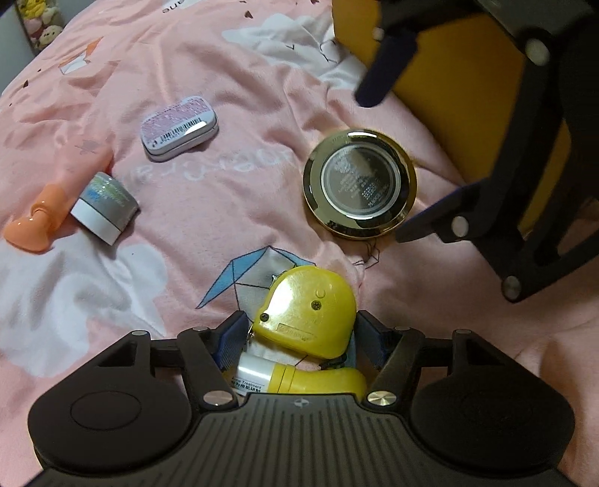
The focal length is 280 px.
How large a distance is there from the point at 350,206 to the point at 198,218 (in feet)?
0.303

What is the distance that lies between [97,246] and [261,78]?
0.167 meters

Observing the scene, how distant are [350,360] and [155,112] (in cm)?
22.4

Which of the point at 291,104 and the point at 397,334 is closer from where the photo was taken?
the point at 397,334

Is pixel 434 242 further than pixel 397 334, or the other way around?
pixel 434 242

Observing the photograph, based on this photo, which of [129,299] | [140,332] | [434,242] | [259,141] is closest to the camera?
[140,332]

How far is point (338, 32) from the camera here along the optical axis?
0.241 meters

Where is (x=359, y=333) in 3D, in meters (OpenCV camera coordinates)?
(0.030, 0.043, 0.136)

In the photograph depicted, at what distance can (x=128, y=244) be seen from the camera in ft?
0.504

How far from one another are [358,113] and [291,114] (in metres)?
0.051

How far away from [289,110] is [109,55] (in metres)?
0.249

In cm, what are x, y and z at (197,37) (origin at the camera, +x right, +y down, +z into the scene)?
(-9.6, -19.7, 19.1)

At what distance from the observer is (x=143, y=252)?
15.3cm

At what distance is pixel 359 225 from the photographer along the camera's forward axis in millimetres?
167

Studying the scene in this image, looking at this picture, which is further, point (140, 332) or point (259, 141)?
point (259, 141)

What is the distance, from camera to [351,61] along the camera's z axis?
239 millimetres

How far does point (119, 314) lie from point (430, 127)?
9.49 inches

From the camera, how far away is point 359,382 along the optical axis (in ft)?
0.445

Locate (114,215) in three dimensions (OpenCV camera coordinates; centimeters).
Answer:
(-11.4, -2.1, 14.3)

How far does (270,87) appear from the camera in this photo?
7.24 inches

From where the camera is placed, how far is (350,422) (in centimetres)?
5.0

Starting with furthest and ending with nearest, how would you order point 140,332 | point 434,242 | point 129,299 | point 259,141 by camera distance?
1. point 259,141
2. point 434,242
3. point 129,299
4. point 140,332

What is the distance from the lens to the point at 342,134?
172 mm
